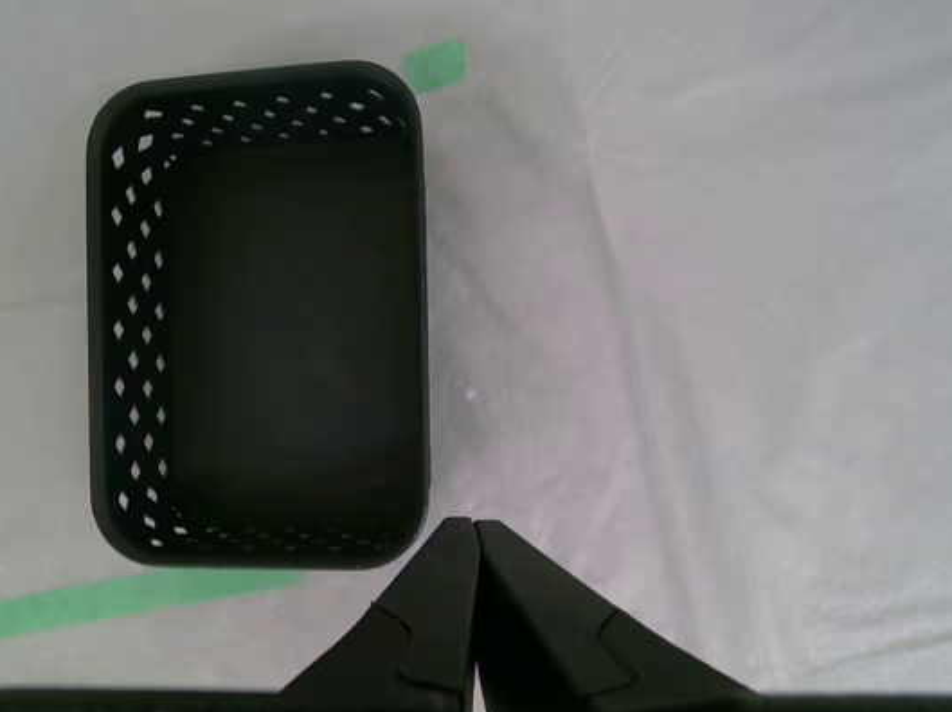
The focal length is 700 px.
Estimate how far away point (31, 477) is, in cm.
34.4
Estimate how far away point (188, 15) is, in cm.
33.0
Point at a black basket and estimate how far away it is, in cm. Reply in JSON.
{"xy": [258, 328], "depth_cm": 32.6}
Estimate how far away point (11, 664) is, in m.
0.35
